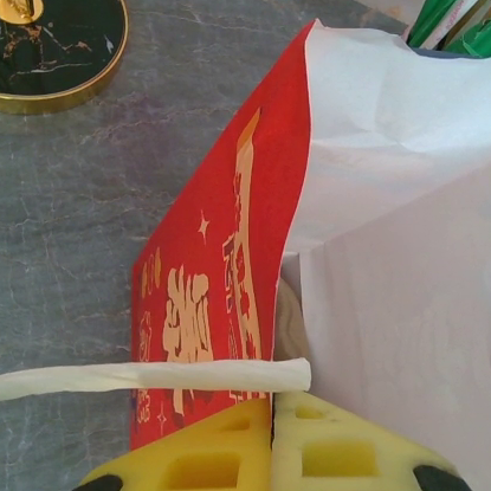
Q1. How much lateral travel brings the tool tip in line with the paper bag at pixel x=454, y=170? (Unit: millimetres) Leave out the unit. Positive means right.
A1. +67

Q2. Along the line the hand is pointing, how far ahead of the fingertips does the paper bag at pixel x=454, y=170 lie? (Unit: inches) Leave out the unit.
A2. 4

